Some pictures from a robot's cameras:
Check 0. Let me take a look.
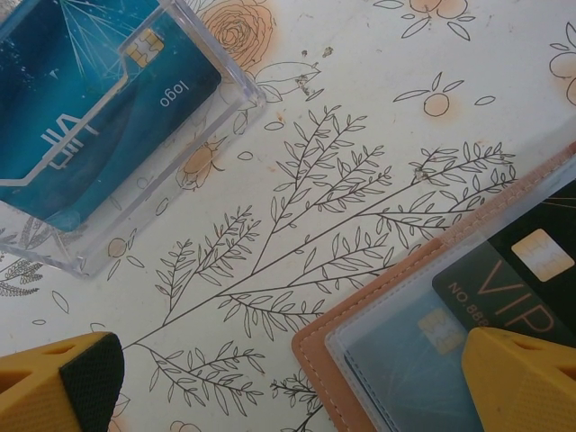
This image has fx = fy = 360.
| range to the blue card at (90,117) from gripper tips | 0.100 m |
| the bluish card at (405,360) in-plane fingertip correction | Right: 0.032 m and down: 0.008 m |
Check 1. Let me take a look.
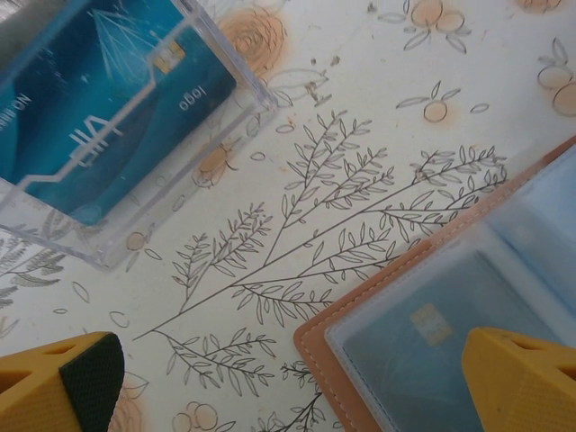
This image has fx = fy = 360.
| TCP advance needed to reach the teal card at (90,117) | 0.062 m |
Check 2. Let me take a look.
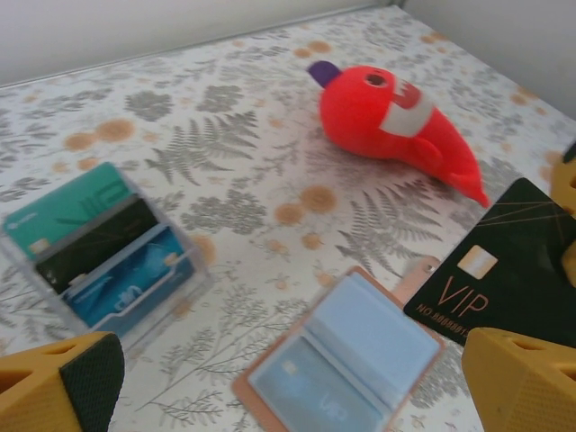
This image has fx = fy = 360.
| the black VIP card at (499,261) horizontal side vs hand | Right |
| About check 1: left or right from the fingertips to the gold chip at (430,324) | Right |
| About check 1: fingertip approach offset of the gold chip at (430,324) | 0.015 m |
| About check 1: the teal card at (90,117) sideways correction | Left: 0.074 m |
